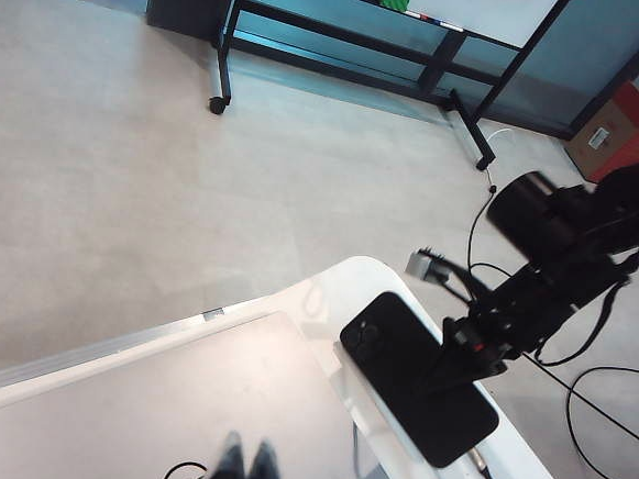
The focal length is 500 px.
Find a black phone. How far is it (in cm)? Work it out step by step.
Location: (390, 345)
Endpoints: (362, 312), (470, 447)
Span in pixels = √((470 − 362)² + (447 − 312)²) = 173 px
Physical span ≈ 16.7 cm
Depth = focal length × physical span / span in pixels = 500 × 16.7 / 173 = 48.3 cm
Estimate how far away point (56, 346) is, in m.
1.114
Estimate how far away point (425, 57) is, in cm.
214.8
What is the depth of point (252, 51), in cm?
223.2
